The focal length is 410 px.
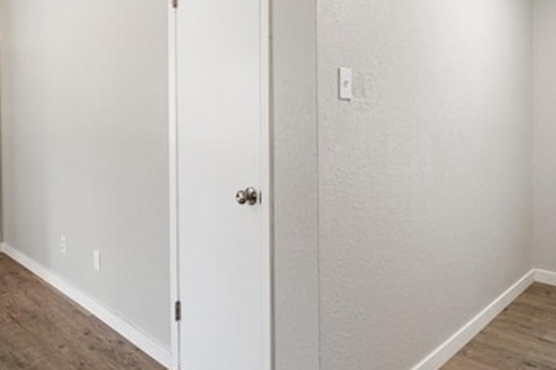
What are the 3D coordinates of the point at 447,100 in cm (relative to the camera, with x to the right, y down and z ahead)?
(91, -46, 208)

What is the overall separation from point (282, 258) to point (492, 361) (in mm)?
1380

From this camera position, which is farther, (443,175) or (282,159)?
(443,175)

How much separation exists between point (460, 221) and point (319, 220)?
118 centimetres

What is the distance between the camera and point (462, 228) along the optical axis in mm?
2282

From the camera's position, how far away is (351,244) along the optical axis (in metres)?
1.62

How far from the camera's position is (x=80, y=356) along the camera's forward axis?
250 cm

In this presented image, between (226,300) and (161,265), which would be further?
(161,265)

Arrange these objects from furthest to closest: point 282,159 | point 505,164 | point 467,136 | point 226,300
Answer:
point 505,164, point 467,136, point 226,300, point 282,159

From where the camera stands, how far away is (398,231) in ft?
6.04

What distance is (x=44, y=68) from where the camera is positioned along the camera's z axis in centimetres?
352

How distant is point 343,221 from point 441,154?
833 mm

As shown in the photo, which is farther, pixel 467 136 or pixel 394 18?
pixel 467 136

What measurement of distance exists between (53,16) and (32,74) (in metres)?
0.64

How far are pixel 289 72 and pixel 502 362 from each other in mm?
1852

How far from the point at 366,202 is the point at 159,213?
1.19 metres

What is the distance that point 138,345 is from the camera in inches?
101

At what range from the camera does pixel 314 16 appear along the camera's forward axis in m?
1.39

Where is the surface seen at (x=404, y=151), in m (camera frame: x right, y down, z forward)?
(0.59, -0.16, 1.84)

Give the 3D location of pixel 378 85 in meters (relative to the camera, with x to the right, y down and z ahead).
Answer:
(0.43, -0.42, 1.67)

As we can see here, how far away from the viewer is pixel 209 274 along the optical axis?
2.00 metres

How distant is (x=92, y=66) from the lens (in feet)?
9.30

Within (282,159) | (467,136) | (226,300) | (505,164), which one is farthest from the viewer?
(505,164)
